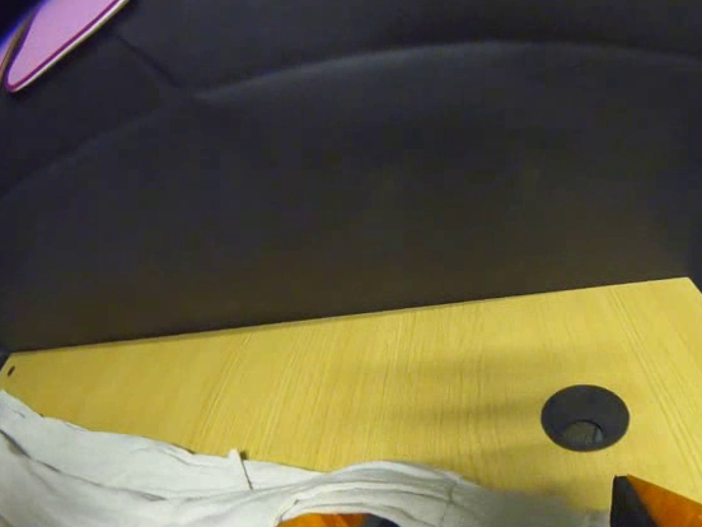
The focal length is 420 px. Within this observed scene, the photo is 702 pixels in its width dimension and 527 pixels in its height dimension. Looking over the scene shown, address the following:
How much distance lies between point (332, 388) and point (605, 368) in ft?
0.672

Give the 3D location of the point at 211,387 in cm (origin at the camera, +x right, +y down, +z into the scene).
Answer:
(-13.0, 11.2, 32.8)

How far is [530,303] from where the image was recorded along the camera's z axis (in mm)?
321

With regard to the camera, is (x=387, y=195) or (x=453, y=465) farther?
(x=387, y=195)

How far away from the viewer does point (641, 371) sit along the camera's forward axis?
0.223m

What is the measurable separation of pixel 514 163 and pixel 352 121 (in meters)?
0.106

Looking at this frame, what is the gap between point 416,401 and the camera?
0.261 meters

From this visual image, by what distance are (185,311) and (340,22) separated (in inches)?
12.00

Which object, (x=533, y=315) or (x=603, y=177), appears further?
(x=533, y=315)

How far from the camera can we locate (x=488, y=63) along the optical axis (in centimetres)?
19.4

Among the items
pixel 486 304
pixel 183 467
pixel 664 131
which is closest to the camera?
pixel 664 131

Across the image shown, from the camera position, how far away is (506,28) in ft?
0.582

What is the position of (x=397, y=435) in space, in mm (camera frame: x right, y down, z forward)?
(23, 124, 238)

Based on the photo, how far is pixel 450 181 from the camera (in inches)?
10.07

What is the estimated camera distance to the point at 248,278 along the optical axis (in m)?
0.337

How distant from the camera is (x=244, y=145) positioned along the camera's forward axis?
256 mm

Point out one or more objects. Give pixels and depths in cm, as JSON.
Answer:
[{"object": "table", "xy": [402, 364], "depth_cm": 29.8}]

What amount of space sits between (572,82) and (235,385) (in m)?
0.347
